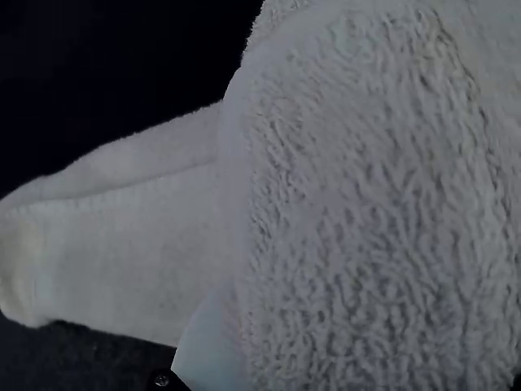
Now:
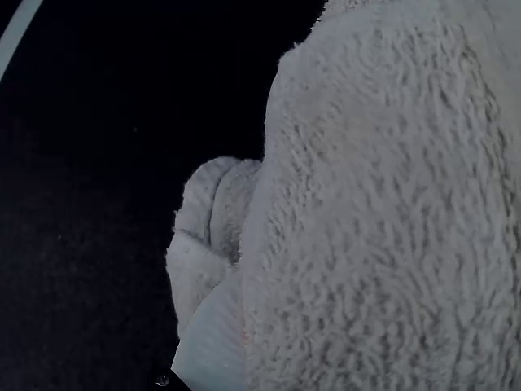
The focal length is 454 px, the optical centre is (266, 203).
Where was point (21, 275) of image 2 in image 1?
out of view
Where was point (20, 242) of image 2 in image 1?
out of view
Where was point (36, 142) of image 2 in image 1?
out of view
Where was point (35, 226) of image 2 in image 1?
out of view
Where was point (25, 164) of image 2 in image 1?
out of view
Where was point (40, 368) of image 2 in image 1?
out of view
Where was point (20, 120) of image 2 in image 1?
out of view
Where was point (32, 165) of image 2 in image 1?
out of view
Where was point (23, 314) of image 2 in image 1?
out of view
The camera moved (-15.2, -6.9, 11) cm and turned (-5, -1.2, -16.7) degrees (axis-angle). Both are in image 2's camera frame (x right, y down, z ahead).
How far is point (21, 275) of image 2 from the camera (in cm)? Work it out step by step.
Same point in image 1: out of view, so can't triangulate
Depth ≈ 27.4 cm
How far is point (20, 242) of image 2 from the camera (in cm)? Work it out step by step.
Same point in image 1: out of view, so can't triangulate
Depth ≈ 28.5 cm
